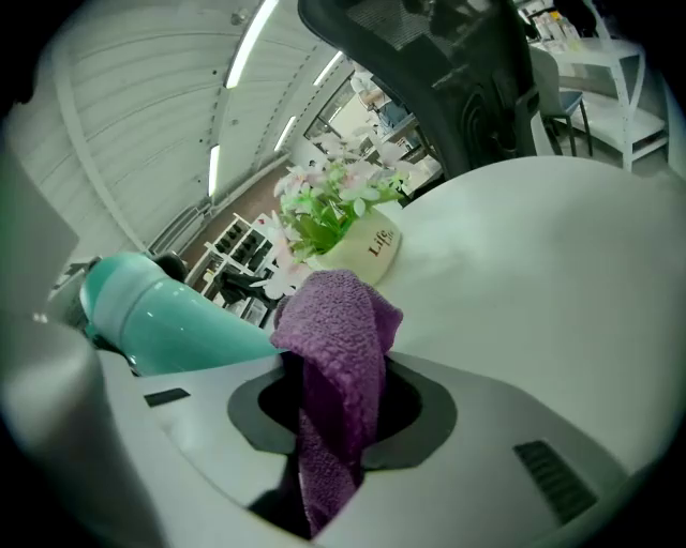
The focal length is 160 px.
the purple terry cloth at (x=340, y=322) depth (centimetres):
7.6
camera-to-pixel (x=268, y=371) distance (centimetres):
6.7
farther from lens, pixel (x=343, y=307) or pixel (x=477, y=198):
pixel (x=477, y=198)
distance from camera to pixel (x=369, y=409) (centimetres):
6.2
